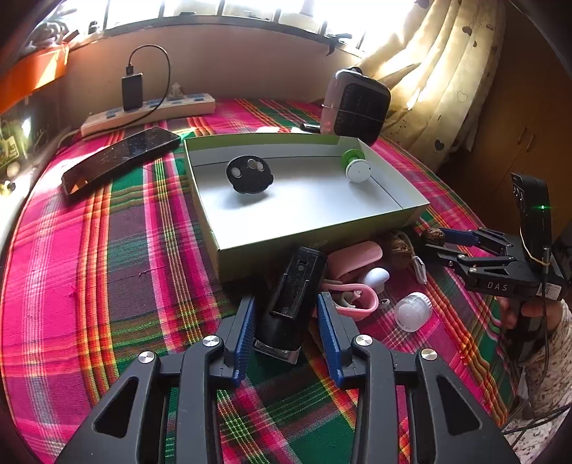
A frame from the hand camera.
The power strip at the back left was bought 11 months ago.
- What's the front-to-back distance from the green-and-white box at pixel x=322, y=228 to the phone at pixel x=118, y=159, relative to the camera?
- 4.6 centimetres
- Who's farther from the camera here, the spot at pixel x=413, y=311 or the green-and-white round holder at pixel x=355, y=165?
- the green-and-white round holder
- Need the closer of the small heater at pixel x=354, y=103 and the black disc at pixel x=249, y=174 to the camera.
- the black disc
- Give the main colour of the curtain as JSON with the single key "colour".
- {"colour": "cream"}
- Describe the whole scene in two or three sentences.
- A shallow box with a white inside sits on a colourful striped cloth, with a few small items in it and a cluster of pink, black and white objects in front of it. Black gripper jaws reach in from the bottom edge, and another gripper is visible on the right. A patterned curtain and a bright window are in the background.
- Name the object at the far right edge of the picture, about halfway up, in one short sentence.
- It is a black robotic gripper with two jaws.
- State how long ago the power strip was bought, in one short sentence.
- The power strip was bought 11 months ago.
